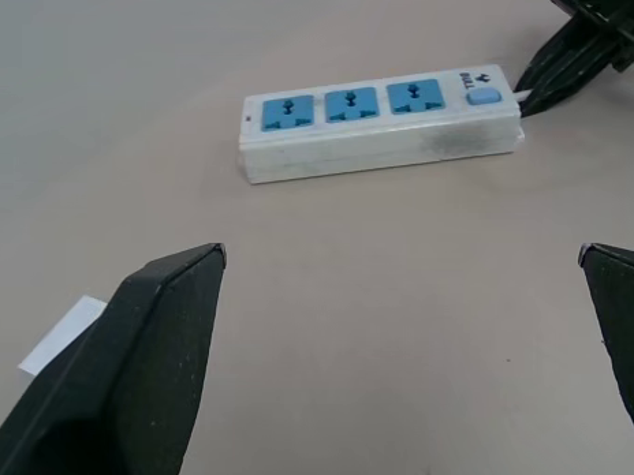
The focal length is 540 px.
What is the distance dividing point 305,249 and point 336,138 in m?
0.070

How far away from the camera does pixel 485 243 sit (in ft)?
0.964

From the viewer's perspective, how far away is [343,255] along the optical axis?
304 millimetres

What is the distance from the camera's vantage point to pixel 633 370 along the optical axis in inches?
3.28

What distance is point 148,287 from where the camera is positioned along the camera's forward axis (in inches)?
3.00

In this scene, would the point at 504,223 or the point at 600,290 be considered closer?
the point at 600,290

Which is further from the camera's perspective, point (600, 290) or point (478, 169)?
point (478, 169)

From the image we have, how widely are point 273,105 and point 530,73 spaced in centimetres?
16.9

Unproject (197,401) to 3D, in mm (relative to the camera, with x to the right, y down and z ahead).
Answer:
(-19, 26, 88)

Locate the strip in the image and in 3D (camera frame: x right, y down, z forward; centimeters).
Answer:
[377,137], at (3.7, -6.1, 32.3)

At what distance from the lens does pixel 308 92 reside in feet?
1.146

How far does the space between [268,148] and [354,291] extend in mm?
104

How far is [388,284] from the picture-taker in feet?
0.940

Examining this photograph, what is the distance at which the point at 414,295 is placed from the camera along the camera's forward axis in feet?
0.916

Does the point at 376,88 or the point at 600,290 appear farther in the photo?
the point at 376,88

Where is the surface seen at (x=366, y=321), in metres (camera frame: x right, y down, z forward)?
(0.025, 0.042, 0.273)

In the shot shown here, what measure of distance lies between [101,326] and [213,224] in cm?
27.0

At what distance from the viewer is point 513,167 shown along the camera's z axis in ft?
1.069
